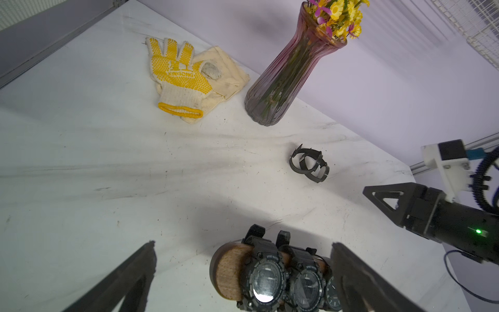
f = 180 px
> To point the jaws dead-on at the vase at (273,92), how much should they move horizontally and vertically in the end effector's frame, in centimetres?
In gripper coordinates, pointing the fingers straight at the vase at (273,92) calls for a shift of 5.8 cm to the right and 2.8 cm up.
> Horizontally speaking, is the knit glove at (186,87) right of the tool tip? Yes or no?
no
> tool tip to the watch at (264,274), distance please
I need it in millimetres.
roughly 111 mm
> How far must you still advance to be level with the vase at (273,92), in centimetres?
Approximately 32.4 cm.
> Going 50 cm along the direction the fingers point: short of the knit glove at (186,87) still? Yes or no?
no
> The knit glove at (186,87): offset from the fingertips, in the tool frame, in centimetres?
Shift 11.5 cm to the left, 4.2 cm up and 29.7 cm forward.
